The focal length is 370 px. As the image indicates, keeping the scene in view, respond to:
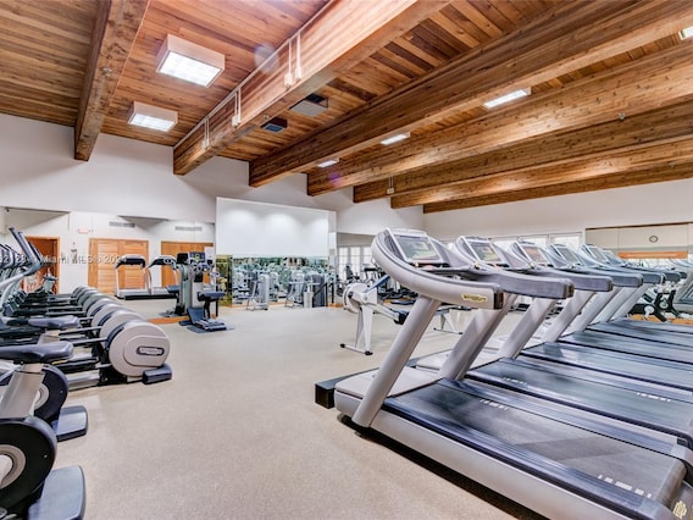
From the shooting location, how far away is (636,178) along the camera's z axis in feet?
28.9

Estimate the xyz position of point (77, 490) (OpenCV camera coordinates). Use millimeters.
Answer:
(-1247, 1069, 1752)

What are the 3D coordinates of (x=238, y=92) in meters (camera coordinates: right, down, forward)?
(-1.50, -2.34, 5.18)

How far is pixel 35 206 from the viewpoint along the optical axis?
6781 mm

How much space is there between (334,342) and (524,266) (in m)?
3.07

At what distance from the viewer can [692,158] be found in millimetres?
6357

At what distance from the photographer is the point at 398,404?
2.38 meters

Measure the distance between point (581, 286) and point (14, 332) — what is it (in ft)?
20.0

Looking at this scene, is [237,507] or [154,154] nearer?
[237,507]

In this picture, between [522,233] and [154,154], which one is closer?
[154,154]

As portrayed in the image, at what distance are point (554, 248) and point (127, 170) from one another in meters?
8.02

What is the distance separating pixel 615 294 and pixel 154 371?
546 centimetres

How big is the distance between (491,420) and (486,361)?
1256 mm

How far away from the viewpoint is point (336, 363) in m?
4.28

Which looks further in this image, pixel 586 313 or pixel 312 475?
pixel 586 313

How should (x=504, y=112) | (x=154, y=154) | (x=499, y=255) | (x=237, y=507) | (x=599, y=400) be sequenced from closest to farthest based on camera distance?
(x=237, y=507) < (x=599, y=400) < (x=499, y=255) < (x=504, y=112) < (x=154, y=154)

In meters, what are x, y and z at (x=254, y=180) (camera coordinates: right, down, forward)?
(-2.26, -1.98, 9.14)

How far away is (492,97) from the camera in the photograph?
406 cm

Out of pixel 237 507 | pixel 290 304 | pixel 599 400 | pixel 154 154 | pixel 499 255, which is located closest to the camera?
pixel 237 507

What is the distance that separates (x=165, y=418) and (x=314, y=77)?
326cm

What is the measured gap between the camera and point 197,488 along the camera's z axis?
196cm

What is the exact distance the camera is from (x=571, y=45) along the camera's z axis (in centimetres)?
330

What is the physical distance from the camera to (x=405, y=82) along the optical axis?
4901 mm
